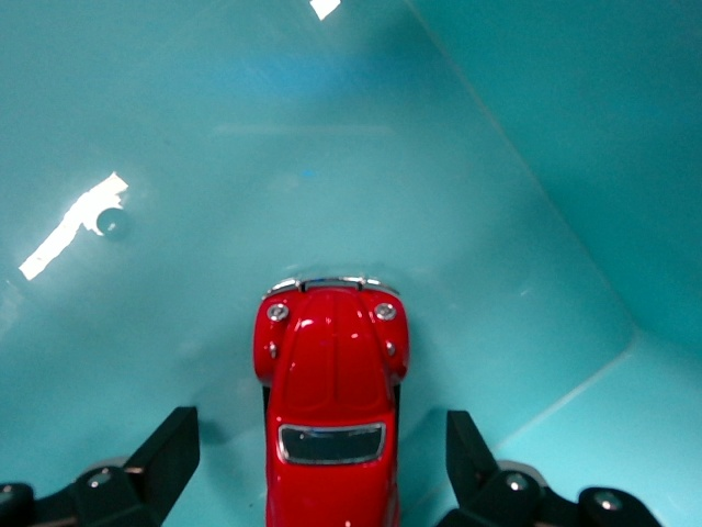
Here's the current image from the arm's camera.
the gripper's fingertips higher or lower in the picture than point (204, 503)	higher
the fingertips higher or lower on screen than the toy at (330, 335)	lower
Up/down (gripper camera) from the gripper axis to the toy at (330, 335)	up
